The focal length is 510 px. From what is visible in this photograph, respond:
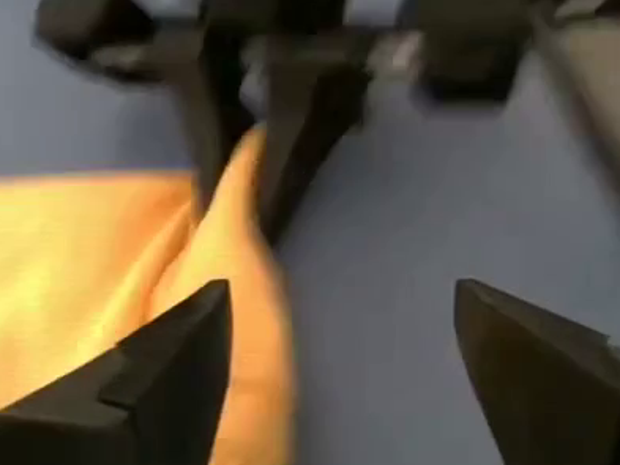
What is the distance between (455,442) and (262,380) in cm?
6.5

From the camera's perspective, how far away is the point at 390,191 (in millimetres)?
220

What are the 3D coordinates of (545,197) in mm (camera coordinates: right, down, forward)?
(96, -14, 210)

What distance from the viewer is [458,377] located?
0.570ft

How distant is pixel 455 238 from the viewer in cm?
20.4

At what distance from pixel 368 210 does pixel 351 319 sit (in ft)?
0.164

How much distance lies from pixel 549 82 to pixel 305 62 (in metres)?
0.128

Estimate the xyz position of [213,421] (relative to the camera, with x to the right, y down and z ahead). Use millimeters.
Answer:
(-17, 33, 90)

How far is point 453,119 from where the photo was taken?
24.1 centimetres

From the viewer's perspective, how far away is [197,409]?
3.20 inches

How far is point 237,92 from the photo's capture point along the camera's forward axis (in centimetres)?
22.7

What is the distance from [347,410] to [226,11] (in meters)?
0.162

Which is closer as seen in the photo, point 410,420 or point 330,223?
point 410,420

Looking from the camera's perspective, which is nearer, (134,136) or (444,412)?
(444,412)

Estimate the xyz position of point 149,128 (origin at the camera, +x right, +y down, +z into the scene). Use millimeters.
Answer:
(-83, -54, 259)

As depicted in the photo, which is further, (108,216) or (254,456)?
(108,216)

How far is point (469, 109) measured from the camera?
0.796 ft

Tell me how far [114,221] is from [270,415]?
4.58 inches

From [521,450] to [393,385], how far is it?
3.62 inches

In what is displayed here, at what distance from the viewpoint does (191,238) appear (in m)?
0.214

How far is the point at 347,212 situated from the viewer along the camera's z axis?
0.216 meters
